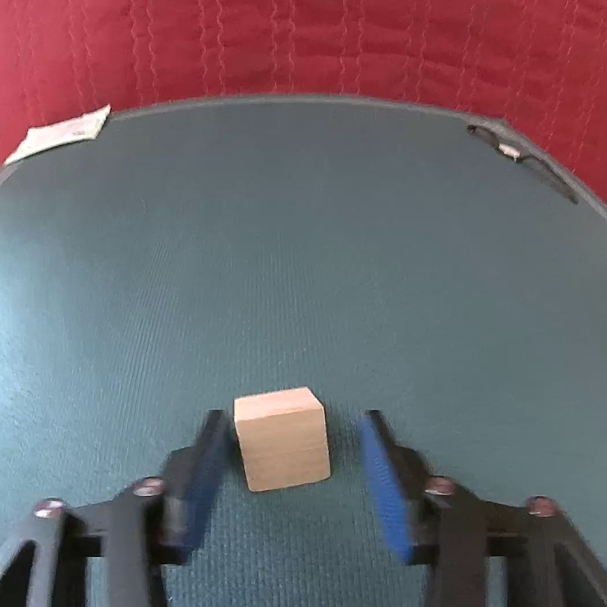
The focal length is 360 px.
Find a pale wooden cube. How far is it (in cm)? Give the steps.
Location: (278, 426)
Endpoints: (240, 446), (325, 432)
Size in the image = √((325 − 240)² + (446 − 432)²) = 86 px
Actual size ≈ 2.8 cm
Distance from the camera = focal length × actual size ÷ size in the image = 360 × 2.8 ÷ 86 = 11.7 cm
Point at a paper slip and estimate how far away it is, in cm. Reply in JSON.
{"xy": [80, 128], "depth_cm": 35.3}
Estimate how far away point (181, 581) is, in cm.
9.3
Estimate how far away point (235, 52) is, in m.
0.381
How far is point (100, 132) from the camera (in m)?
0.349
